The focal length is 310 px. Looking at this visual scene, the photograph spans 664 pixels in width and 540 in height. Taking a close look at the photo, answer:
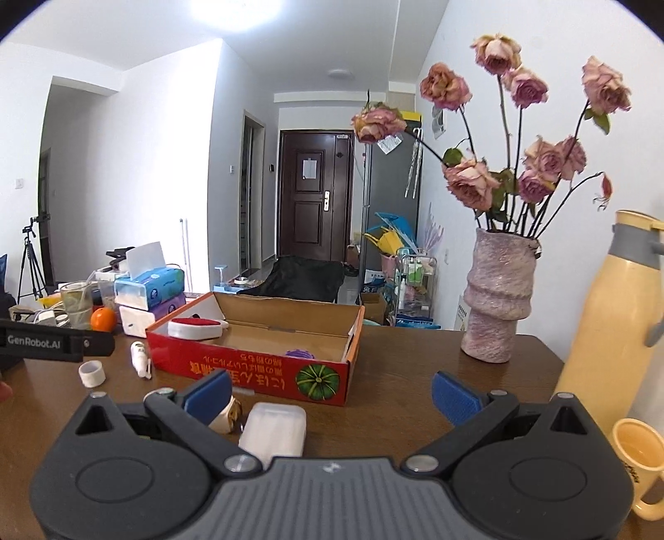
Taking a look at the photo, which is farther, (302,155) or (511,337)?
(302,155)

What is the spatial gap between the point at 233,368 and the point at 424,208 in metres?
2.61

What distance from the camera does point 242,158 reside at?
138.36 inches

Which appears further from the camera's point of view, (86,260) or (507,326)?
(86,260)

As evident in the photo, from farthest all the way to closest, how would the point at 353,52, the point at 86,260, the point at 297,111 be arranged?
the point at 297,111, the point at 86,260, the point at 353,52

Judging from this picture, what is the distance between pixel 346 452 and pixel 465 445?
11.87 inches

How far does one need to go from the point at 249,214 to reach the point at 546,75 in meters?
3.92

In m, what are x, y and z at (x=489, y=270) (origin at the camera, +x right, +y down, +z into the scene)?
(0.274, -0.052, 0.491)

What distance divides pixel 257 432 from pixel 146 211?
127.83 inches

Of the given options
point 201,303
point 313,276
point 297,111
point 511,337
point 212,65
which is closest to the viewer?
point 511,337

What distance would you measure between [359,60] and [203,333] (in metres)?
3.70

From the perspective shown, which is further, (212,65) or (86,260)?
(86,260)

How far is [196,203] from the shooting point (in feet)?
8.76

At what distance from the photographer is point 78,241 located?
293.3cm

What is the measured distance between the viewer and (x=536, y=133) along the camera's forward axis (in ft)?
2.37

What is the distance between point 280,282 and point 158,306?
138.2cm

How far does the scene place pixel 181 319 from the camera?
0.43m

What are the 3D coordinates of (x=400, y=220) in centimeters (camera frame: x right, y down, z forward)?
(58.8, -69.5, 262.0)

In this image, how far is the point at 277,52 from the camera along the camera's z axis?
2.60 metres

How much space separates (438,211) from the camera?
210.5 centimetres

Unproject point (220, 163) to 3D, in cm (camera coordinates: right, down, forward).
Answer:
(-115.9, -139.1, 280.0)

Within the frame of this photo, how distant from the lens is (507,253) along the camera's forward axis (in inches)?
18.21

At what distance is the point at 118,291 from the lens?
53.1cm
